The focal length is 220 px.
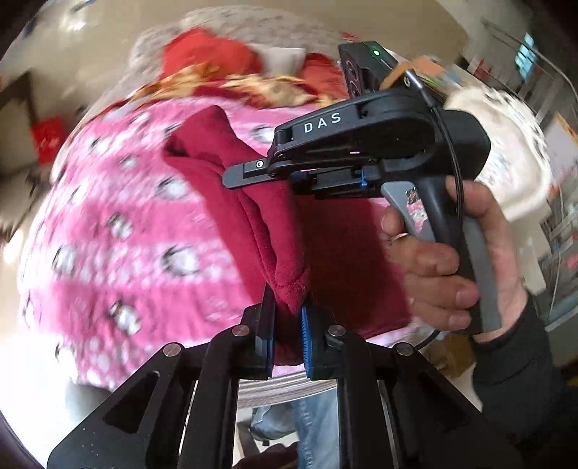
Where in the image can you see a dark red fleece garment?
[253, 202]

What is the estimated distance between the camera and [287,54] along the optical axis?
75.5 centimetres

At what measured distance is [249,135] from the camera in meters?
0.437

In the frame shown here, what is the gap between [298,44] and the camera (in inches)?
30.64

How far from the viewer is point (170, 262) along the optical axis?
28.3 centimetres

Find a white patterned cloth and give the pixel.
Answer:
(505, 144)

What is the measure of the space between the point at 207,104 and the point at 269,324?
1.761ft

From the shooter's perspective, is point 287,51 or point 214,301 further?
point 287,51

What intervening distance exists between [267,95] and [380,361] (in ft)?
1.985

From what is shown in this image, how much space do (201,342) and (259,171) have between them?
22.4 cm

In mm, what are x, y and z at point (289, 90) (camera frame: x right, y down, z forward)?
(10, -435, 560)

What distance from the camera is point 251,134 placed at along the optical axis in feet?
1.441

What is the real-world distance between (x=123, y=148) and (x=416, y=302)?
527 mm

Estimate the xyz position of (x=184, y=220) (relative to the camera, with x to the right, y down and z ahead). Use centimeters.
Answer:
(-16.0, -2.4, 32.6)

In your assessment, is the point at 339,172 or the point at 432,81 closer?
the point at 339,172

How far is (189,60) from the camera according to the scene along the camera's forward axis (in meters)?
0.595

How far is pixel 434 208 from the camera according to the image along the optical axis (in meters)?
0.093

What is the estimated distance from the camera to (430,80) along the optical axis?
2.933 feet

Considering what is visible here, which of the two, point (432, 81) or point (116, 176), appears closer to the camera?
point (116, 176)
